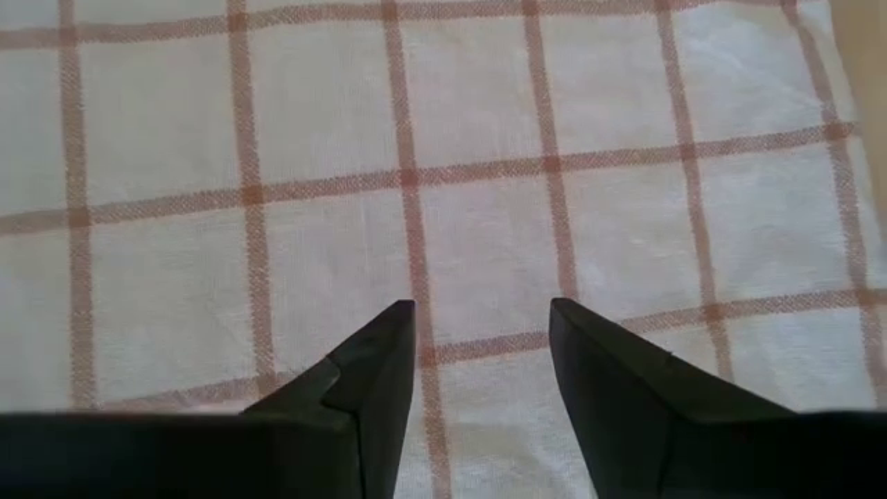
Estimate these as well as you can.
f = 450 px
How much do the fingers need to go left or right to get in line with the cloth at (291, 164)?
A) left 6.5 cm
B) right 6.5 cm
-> A
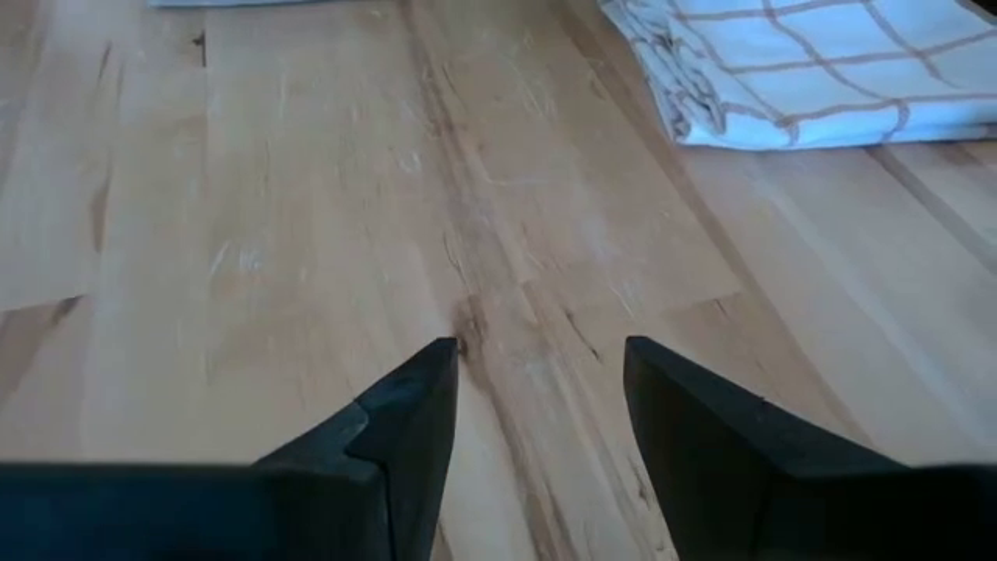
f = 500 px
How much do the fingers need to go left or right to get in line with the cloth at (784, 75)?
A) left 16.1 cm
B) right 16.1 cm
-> B
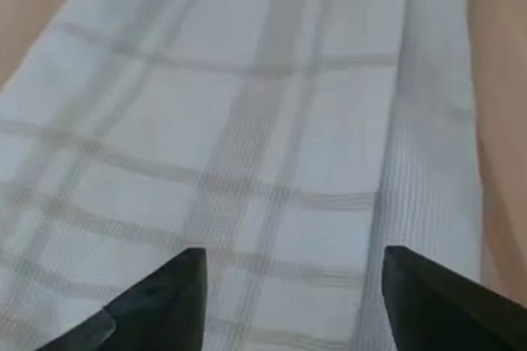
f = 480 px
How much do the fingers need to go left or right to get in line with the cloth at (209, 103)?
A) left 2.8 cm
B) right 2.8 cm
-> A
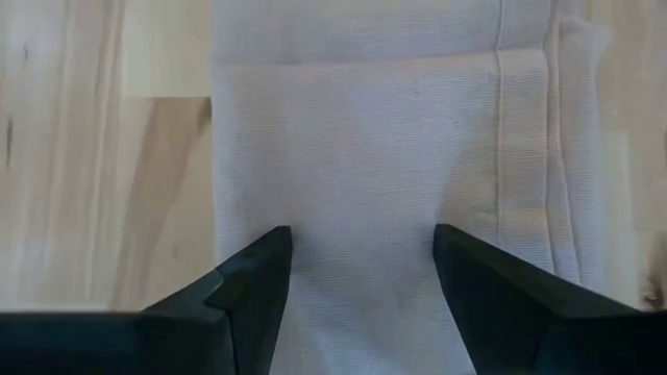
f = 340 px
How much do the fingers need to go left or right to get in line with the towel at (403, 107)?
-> right 1.3 cm
